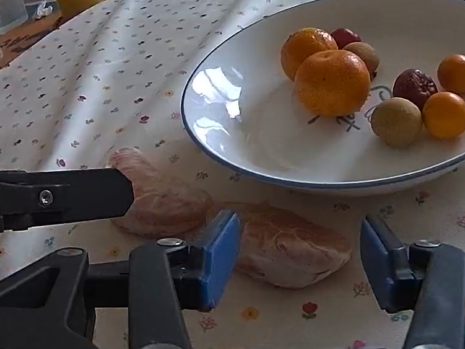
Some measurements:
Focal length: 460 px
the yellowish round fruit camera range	0.238 meters
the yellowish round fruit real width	0.029 meters
